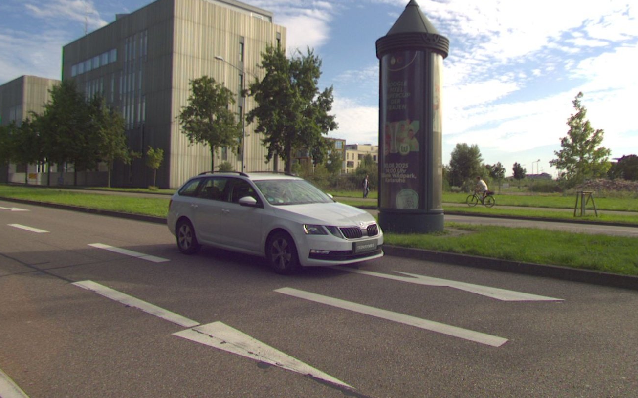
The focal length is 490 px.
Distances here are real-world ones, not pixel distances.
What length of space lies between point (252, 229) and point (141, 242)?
4.50 meters

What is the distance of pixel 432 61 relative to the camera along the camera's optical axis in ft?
34.1

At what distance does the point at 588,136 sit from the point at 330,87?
19753 mm

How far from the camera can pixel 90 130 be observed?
214ft

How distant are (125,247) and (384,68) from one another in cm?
662

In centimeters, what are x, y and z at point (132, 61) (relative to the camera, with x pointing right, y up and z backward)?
(-2530, 1830, -6717)

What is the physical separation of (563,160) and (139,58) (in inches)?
2338

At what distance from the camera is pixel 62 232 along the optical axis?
13.1 metres

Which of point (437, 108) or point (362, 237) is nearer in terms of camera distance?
point (362, 237)

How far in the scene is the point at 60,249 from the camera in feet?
33.0

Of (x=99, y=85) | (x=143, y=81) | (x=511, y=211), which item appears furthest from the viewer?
(x=99, y=85)

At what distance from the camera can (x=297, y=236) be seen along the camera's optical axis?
701cm

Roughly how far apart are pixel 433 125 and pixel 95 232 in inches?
353

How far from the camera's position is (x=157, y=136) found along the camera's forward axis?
61.9 meters

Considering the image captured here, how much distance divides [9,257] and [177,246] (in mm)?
2858

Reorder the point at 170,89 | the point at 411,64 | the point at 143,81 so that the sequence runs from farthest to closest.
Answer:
1. the point at 143,81
2. the point at 170,89
3. the point at 411,64

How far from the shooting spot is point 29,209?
21.5m

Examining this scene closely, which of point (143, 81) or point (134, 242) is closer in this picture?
point (134, 242)

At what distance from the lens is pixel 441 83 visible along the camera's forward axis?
10.8m

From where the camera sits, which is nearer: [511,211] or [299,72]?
[511,211]

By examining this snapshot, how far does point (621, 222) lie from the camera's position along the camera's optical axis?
1840cm

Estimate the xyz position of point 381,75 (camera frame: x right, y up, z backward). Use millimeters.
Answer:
(1458, 2786, -11134)

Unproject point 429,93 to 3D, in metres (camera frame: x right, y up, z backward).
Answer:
(2.44, 2.25, -10.41)
